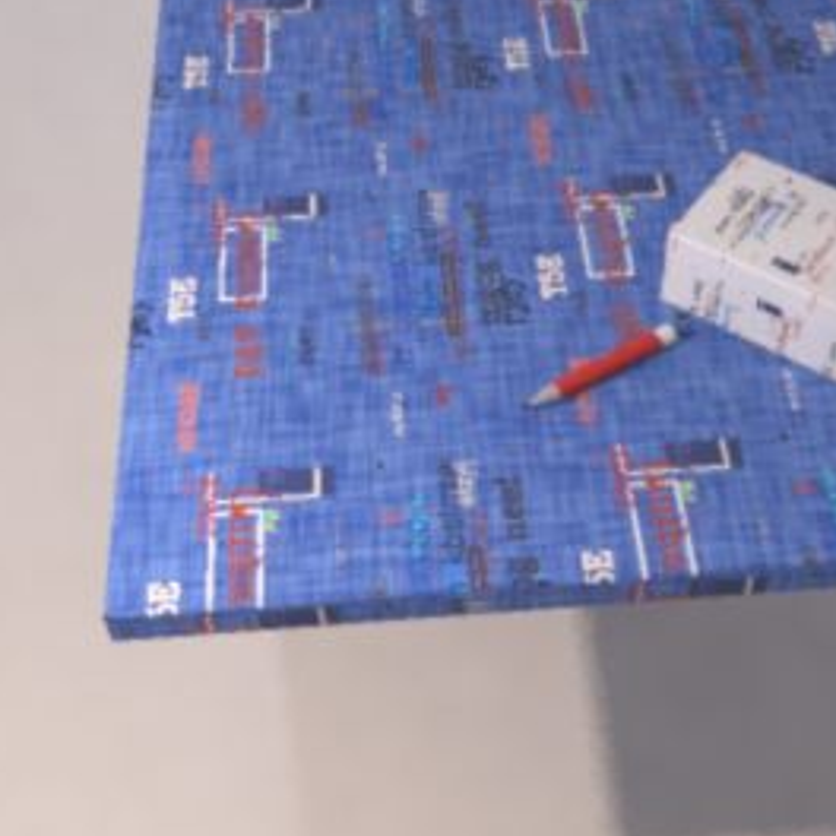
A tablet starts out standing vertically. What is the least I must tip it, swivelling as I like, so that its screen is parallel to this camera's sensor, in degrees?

49°

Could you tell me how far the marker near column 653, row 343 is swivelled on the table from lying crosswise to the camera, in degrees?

32°

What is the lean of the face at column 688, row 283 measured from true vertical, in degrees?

0°

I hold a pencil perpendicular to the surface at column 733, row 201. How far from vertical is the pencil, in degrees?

0°

